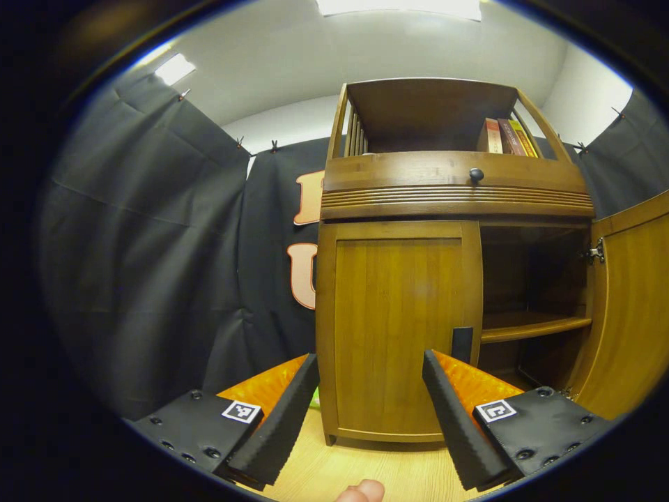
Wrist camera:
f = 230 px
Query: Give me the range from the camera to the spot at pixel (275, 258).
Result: Its depth is about 107.5 centimetres.
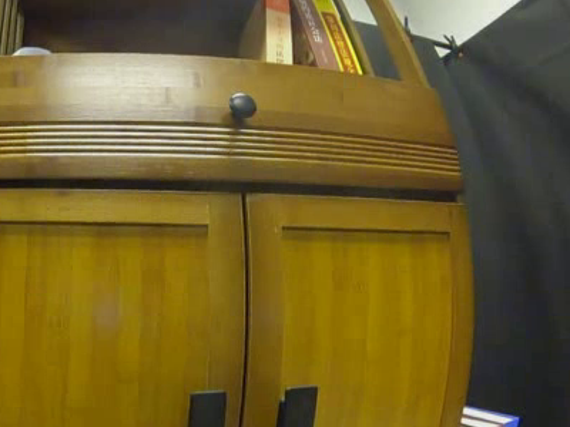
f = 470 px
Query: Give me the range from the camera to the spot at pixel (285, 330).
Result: Its depth is about 42.5 centimetres.
